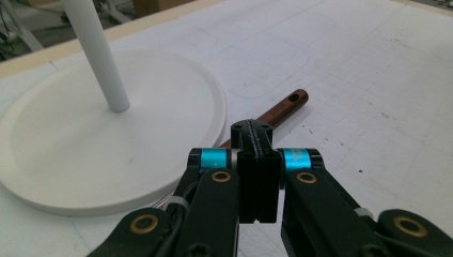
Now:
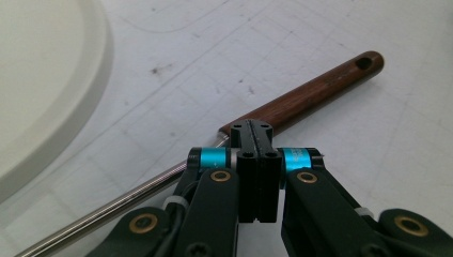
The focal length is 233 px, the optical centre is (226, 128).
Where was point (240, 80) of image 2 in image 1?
[303, 126]
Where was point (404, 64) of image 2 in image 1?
[420, 116]
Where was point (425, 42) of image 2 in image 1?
[438, 100]
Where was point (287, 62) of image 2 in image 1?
[332, 115]
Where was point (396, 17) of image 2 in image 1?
[413, 83]
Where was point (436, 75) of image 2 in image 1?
[448, 123]
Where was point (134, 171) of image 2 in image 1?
hidden
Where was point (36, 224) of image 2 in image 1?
hidden
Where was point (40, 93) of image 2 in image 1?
[198, 130]
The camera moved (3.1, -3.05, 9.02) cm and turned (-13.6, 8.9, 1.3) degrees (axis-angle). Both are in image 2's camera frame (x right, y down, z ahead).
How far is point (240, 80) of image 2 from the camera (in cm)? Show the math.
Same point in image 1: (303, 126)
Lens distortion: small
Without the rotation = (303, 126) rotated by (13.6, -8.9, -1.3) degrees = (265, 69)
Parallax in x = 265 − 240 = 25 px
Pixels from centre = 265 − 226 = 39 px
Depth = (focal length × move right − pixels from centre × move ahead) / parallax = (233 × 3.1 − 39 × 9.02) / 25 = (722.3 − 351.78) / 25 = 370.52 / 25 = 14.8 cm
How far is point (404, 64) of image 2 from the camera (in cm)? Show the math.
Same point in image 1: (420, 116)
Lens distortion: small
Without the rotation = (420, 116) rotated by (13.6, -8.9, -1.3) degrees = (371, 59)
Parallax in x = 371 − 404 = -33 px
Pixels from centre = 371 − 226 = 145 px
Depth = (focal length × move right − pixels from centre × move ahead) / parallax = (233 × 3.1 − 145 × 9.02) / (-33) = (722.3 − 1307.9) / (-33) = -585.6 / (-33) = 17.7 cm
